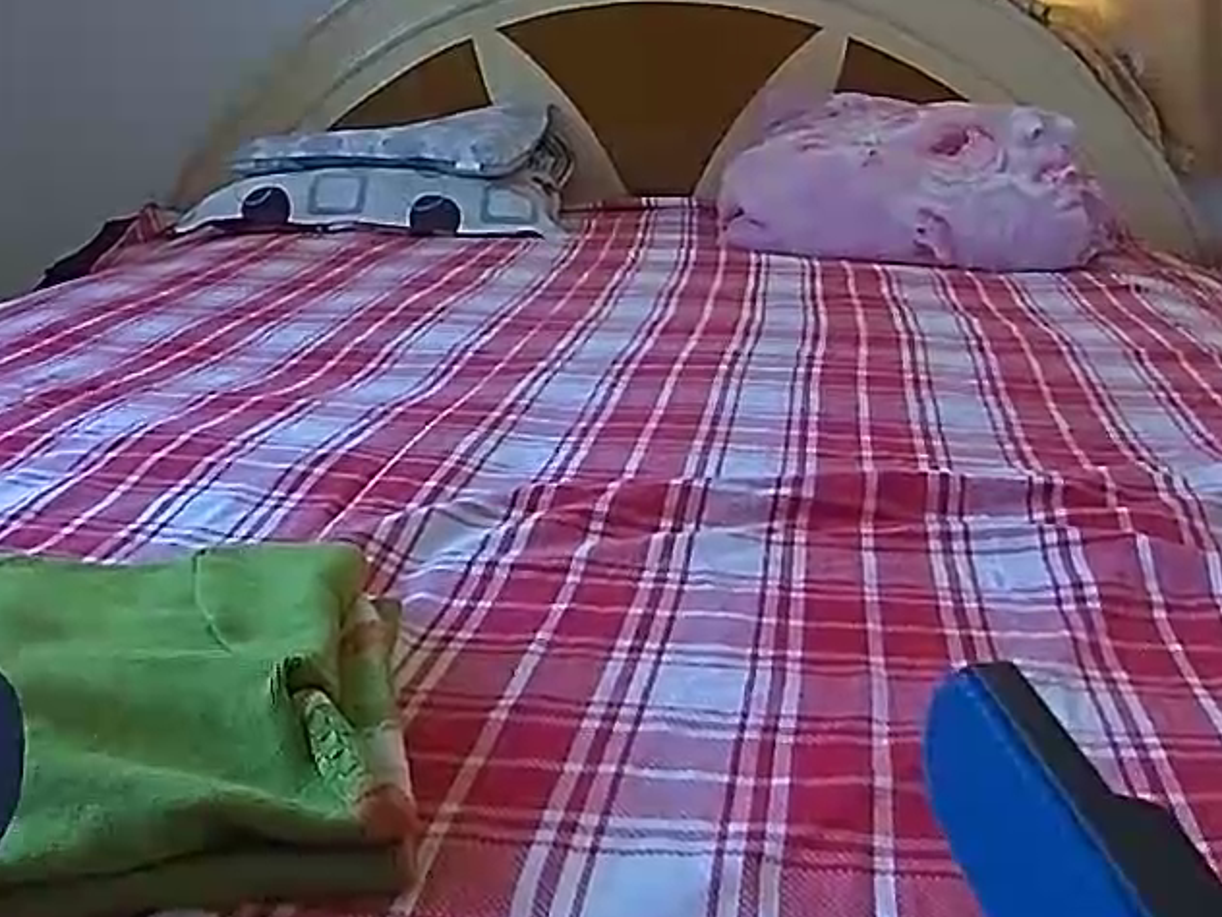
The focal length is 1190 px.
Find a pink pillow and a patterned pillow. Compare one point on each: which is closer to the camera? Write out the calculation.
Pink pillow: pixel (977, 188), depth ≈ 153.5 cm
Patterned pillow: pixel (289, 198), depth ≈ 189.4 cm
Depths: 153.5 < 189.4
Closer to the camera: pink pillow
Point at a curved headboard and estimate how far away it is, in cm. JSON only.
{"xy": [644, 14], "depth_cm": 201.9}
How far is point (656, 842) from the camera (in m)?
0.402
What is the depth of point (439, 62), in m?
2.143
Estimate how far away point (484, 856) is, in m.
0.403
